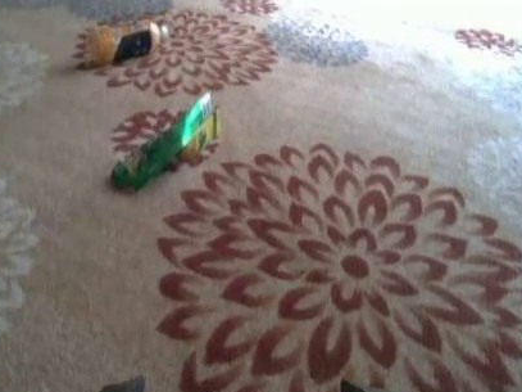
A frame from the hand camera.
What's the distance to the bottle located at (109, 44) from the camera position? It's roughly 102.6 centimetres from the lens.
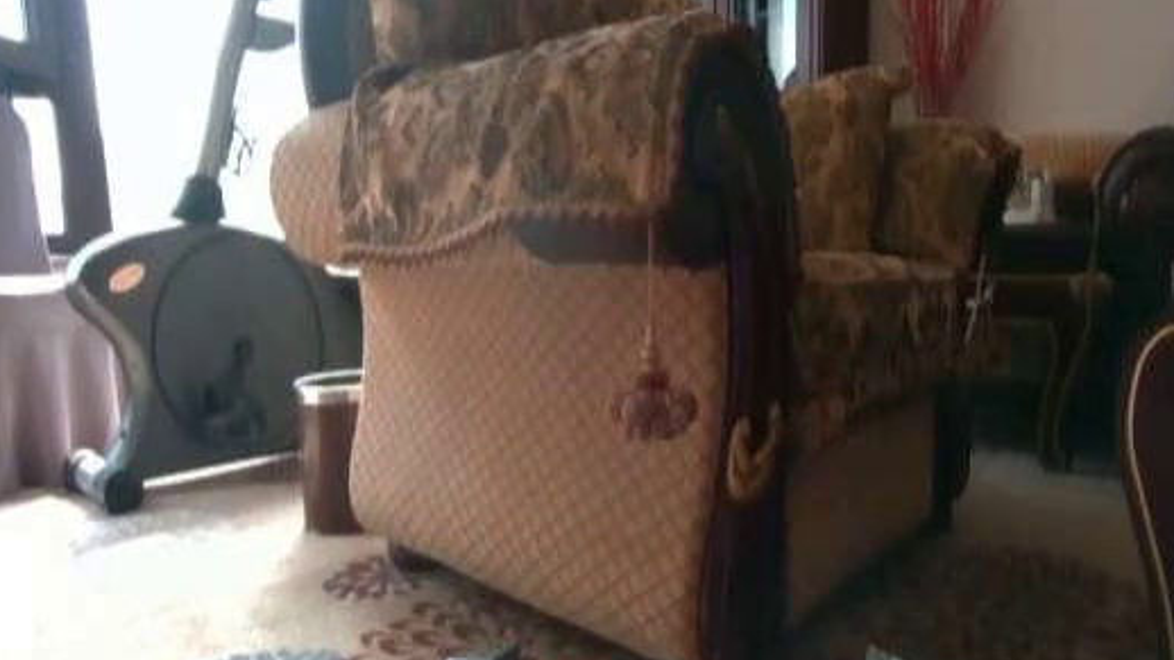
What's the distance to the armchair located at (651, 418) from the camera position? It's roughly 77.8 centimetres from the lens.
